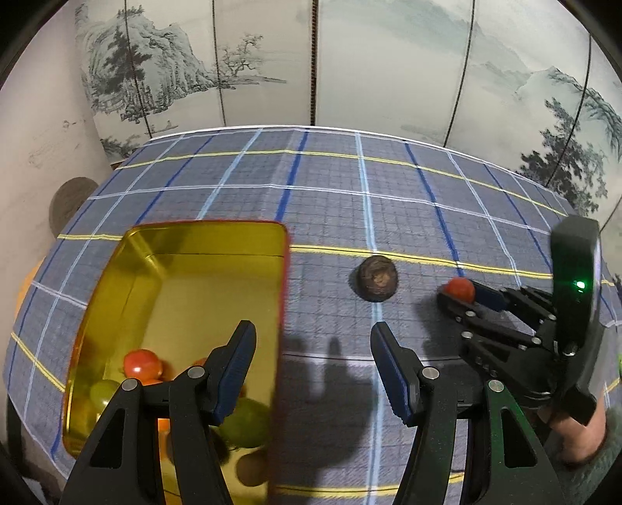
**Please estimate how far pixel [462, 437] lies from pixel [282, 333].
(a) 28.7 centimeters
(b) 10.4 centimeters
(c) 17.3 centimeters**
(c)

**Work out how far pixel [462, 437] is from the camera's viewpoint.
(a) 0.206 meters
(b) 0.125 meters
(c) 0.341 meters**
(b)

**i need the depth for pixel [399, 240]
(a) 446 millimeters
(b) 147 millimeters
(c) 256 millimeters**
(c)

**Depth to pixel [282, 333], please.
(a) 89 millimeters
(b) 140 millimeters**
(b)

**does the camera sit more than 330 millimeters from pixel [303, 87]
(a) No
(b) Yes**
(b)

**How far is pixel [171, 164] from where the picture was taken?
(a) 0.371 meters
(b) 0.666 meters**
(a)

